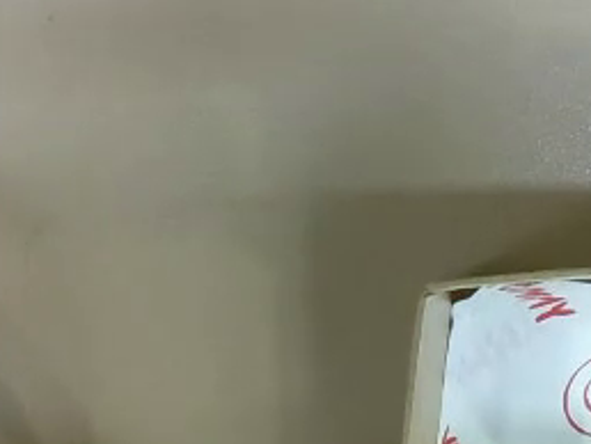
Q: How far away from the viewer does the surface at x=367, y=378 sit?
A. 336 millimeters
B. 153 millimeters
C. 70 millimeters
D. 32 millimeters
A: B.
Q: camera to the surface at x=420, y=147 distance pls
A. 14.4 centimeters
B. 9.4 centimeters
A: A.
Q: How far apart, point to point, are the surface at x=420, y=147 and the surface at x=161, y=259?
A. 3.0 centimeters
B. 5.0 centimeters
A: B.
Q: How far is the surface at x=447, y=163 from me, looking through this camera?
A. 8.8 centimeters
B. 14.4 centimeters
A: B.
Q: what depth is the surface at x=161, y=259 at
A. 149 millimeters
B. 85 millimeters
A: A.
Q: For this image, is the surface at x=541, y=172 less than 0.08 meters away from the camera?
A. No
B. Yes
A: A.
